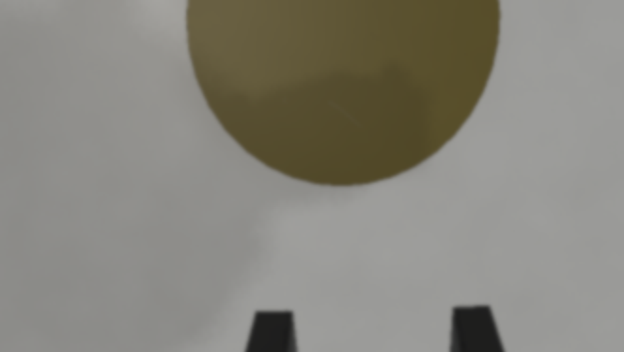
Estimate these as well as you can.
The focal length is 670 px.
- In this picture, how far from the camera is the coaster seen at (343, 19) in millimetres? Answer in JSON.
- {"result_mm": 215}
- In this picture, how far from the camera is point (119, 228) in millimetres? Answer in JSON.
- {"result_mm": 222}
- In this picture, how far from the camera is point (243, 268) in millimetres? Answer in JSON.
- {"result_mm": 236}
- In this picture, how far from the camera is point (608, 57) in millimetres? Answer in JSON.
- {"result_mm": 244}
